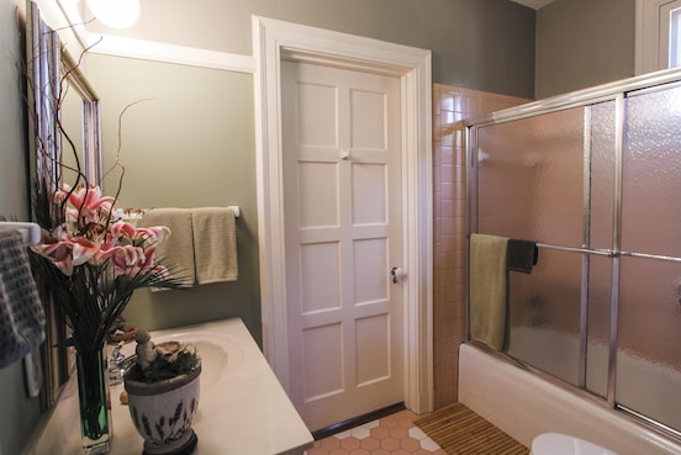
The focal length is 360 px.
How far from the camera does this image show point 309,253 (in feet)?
6.16

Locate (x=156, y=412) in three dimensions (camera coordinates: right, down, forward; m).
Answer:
(-0.36, 0.36, 0.73)

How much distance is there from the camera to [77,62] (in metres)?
1.15

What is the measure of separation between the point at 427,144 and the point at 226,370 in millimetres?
1488

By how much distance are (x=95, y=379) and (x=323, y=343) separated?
1.29m

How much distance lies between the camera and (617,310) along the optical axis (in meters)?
1.55

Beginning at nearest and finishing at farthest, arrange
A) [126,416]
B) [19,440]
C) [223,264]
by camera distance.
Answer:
[19,440]
[126,416]
[223,264]

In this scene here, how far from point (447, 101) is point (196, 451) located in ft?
6.47

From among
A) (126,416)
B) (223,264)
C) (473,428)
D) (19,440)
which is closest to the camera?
(19,440)

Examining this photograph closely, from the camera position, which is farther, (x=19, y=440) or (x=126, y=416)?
(x=126, y=416)

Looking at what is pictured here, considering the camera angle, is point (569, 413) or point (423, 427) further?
point (423, 427)

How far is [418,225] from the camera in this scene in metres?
1.99

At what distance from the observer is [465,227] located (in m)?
2.14

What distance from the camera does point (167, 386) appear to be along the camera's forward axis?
73 centimetres

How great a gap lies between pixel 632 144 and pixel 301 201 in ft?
4.93

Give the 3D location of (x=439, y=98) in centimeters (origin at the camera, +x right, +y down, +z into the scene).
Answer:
(58, -75, 201)

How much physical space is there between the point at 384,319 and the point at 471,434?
74cm

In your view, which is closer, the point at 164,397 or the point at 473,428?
the point at 164,397

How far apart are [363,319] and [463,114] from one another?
1.35 metres

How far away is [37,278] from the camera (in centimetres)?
77

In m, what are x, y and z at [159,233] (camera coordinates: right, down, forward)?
(-0.41, 0.01, 0.84)

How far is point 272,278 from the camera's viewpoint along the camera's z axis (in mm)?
1675

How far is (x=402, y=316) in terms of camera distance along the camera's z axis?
6.96ft
